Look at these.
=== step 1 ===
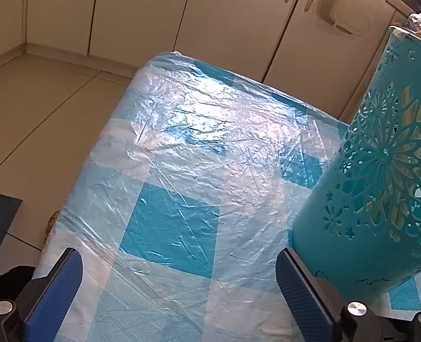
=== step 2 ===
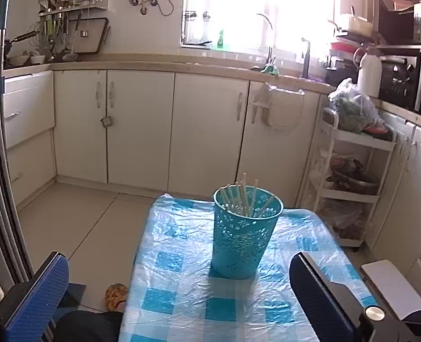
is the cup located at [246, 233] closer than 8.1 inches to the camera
No.
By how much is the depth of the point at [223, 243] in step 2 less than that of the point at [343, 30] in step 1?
11.9 inches.
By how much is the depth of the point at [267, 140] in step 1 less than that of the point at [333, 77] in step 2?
51.8 inches.
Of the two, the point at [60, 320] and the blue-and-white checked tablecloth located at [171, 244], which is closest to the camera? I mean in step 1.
The point at [60, 320].
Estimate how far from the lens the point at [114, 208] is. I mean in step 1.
6.2 inches.
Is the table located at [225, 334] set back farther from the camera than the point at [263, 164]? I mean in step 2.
No.
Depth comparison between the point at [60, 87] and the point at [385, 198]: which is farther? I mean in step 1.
The point at [60, 87].
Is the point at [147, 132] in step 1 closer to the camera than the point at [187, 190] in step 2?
Yes.
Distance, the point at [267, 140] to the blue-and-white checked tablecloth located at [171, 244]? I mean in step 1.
6.4 inches.
